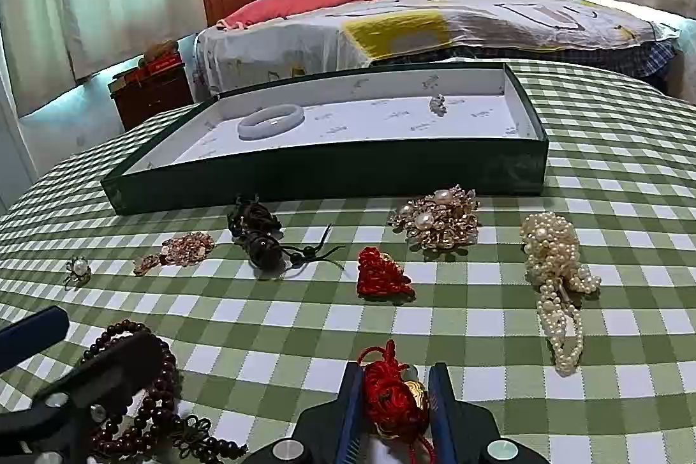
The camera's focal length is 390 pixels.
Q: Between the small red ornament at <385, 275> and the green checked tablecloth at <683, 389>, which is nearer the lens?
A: the green checked tablecloth
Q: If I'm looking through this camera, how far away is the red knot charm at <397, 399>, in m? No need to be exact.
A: approx. 0.11 meters
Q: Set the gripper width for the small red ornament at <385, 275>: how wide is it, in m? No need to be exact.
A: approx. 0.02 meters
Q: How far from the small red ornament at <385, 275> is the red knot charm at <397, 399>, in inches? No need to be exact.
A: approx. 3 inches
